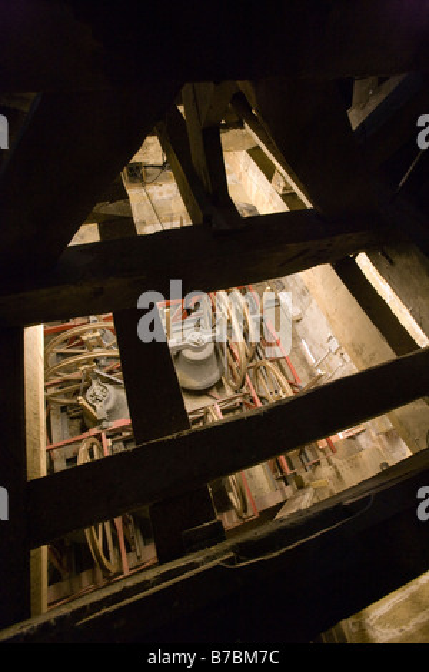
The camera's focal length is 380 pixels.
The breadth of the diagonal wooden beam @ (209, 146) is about 0.24 m.
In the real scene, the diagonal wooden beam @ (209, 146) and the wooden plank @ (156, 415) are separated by 2.12 m, point to point.
